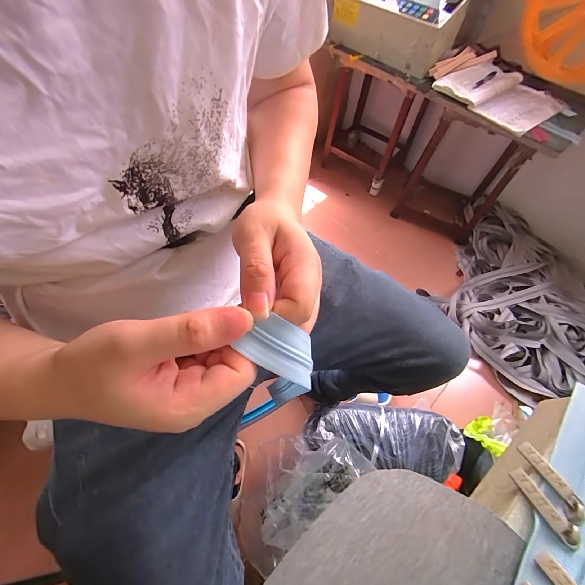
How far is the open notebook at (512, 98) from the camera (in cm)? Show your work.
Endpoints: (432, 84), (562, 109)
Physical span ≈ 40.5 cm
Apparent span = √((562 − 432)² + (109 − 84)²) = 132 px
Focal length ≈ 270 px
Depth = focal length × physical span ÷ apparent span = 270 × 40.5 ÷ 132 = 82.8 cm
